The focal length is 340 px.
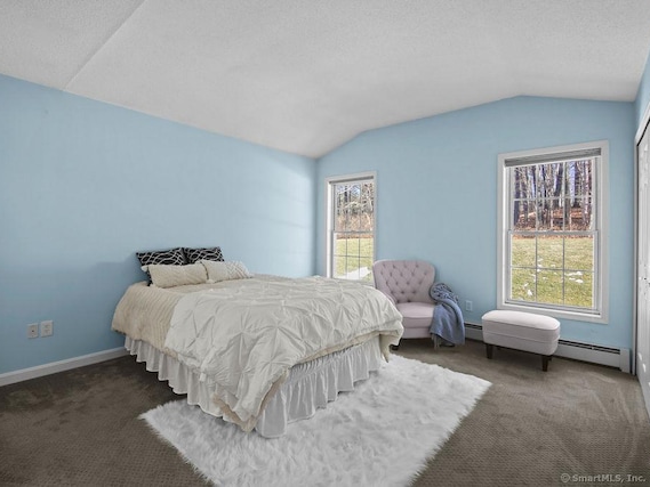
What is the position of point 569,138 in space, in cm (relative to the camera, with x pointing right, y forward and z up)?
(259, 373, 111)

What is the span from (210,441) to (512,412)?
2.12 meters

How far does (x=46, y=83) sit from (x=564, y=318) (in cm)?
564

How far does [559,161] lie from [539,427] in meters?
2.84

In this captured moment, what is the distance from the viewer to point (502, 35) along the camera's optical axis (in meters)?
2.77

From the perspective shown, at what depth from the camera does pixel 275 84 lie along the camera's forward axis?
3.66m

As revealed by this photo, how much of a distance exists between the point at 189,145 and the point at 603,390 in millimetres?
4868

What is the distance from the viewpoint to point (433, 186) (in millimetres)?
4685

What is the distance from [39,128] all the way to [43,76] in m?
0.45

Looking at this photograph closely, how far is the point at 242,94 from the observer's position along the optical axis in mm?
3758

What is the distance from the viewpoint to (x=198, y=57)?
3.03m

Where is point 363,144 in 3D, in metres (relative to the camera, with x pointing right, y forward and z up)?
(0.60, 5.40, 1.55)

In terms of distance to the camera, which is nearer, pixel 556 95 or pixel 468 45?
pixel 468 45

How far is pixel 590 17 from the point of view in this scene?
2.36m

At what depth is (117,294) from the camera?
3597 mm

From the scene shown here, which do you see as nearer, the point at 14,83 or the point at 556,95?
the point at 14,83

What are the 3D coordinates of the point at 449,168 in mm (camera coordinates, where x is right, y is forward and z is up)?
(1620, 4541, 984)

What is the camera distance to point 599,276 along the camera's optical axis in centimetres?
363

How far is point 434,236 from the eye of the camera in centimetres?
468

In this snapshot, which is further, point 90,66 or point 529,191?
point 529,191

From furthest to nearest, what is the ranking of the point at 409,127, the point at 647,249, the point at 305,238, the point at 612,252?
the point at 305,238 → the point at 409,127 → the point at 612,252 → the point at 647,249

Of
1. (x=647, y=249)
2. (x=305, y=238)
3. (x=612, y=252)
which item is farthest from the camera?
(x=305, y=238)

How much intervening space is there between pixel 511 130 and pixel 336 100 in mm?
2078
